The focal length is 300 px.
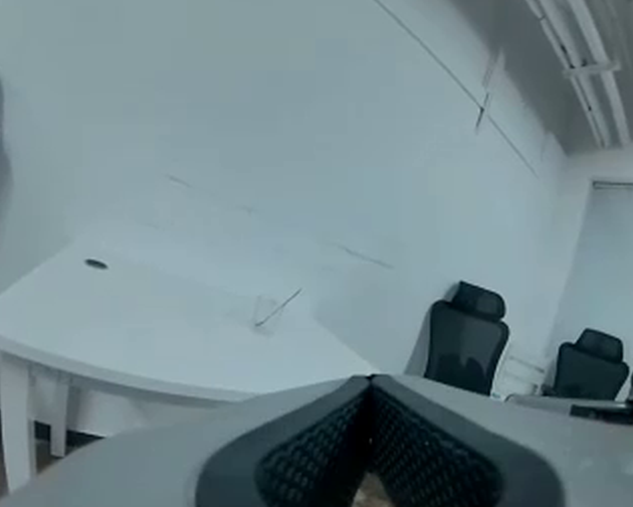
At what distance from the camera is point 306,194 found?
117.4 cm

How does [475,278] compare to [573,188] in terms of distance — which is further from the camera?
[573,188]

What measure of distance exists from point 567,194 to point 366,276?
2132 mm

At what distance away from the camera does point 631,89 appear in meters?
1.63

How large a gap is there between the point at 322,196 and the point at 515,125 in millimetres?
1575

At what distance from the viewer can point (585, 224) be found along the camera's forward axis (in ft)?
6.15

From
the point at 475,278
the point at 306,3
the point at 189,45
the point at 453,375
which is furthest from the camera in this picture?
the point at 475,278

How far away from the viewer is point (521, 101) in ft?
5.62

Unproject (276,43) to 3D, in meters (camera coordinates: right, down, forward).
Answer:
(-0.178, -0.773, 0.995)

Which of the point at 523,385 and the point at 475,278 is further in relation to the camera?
the point at 523,385

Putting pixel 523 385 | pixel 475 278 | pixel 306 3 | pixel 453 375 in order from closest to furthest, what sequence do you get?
pixel 306 3 → pixel 453 375 → pixel 475 278 → pixel 523 385

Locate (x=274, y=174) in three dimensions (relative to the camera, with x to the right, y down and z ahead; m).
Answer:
(-0.160, -0.290, 1.105)

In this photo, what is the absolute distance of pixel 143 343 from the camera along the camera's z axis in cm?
55.4

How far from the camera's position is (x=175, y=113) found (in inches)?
36.22

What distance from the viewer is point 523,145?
5.813 feet

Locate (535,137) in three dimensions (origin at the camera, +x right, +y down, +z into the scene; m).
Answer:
(1.668, -0.894, 1.848)

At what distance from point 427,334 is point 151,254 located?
4.646 feet

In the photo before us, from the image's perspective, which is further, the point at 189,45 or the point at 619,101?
the point at 619,101

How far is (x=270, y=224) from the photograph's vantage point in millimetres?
1136

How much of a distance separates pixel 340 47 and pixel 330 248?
84.7 centimetres

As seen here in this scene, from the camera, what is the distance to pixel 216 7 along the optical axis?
877 millimetres

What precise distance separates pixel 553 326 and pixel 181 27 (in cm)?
287.5

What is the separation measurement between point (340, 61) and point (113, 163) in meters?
0.92
